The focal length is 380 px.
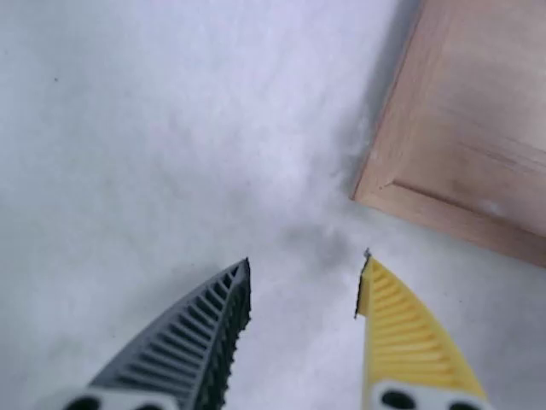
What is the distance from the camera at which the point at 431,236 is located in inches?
5.57

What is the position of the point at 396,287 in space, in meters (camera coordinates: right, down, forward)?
(0.035, 0.023, 0.109)

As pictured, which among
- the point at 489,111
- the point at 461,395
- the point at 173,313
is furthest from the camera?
the point at 489,111

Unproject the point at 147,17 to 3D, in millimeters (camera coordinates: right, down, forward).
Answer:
(-45, -67, 138)

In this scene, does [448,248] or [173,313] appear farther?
[448,248]

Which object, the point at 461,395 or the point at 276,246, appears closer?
the point at 461,395

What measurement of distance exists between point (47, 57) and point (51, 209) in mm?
56

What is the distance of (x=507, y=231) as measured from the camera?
0.447 feet

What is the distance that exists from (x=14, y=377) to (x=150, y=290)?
6.8 centimetres

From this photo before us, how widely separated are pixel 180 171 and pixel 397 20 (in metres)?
0.09

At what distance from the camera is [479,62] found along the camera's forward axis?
13.1cm

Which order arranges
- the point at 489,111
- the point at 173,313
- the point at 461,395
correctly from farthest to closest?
the point at 489,111, the point at 173,313, the point at 461,395

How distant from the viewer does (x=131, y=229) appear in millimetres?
146

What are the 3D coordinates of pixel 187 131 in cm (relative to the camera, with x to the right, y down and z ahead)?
(-3.1, -2.7, 14.1)

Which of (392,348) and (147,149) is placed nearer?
(392,348)

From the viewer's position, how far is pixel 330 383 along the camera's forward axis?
148mm

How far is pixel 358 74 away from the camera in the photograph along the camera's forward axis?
5.37 inches

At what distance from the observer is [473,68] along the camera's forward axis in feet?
0.43

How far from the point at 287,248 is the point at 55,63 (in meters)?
0.11

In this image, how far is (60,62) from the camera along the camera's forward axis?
14.1 centimetres

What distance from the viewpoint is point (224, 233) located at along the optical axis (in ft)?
0.47

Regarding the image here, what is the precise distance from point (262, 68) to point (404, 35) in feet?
0.17

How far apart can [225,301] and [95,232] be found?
2.73 inches
